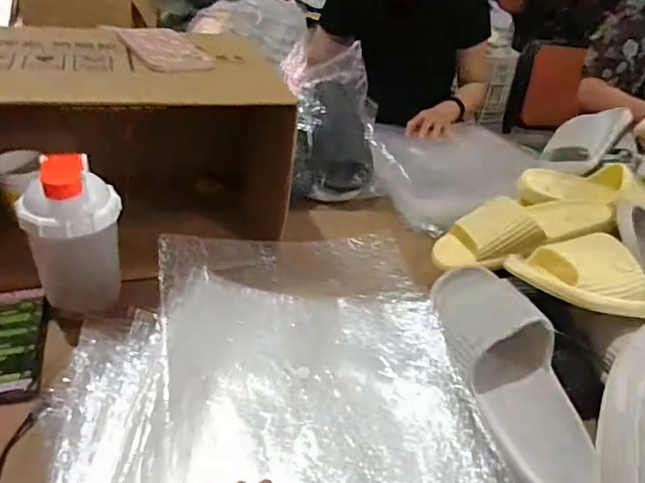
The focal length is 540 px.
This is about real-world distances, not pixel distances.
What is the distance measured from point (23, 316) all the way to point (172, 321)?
7.68 inches

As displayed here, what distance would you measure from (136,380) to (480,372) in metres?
0.35

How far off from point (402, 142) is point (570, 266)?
2.124ft

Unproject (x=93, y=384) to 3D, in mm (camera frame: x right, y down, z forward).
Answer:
(-223, 140, 533)

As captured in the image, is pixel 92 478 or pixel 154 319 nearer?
pixel 92 478

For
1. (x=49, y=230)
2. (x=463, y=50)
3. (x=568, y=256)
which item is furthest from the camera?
(x=463, y=50)

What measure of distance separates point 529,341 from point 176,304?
1.248 ft

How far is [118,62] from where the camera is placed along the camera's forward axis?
27.23 inches

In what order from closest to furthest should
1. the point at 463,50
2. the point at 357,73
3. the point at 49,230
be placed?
the point at 49,230 < the point at 357,73 < the point at 463,50

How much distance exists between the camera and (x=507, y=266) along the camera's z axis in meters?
0.64

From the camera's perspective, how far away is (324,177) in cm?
94.2

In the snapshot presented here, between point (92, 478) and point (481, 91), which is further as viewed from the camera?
point (481, 91)

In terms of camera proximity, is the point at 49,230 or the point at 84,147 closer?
the point at 49,230

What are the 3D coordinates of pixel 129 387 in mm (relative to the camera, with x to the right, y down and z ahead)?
(-185, 140, 524)

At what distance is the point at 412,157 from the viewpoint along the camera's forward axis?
111.4 centimetres

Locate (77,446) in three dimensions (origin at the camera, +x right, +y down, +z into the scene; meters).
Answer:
(-0.219, 0.184, 0.489)

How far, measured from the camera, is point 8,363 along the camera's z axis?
0.58 metres

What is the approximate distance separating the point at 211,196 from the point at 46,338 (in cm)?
39.1

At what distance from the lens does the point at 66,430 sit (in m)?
0.51

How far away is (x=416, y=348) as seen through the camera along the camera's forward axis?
0.59 m

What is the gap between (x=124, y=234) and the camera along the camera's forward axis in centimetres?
91.8

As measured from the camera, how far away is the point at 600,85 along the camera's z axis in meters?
1.43

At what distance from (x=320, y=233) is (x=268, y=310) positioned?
0.29 metres
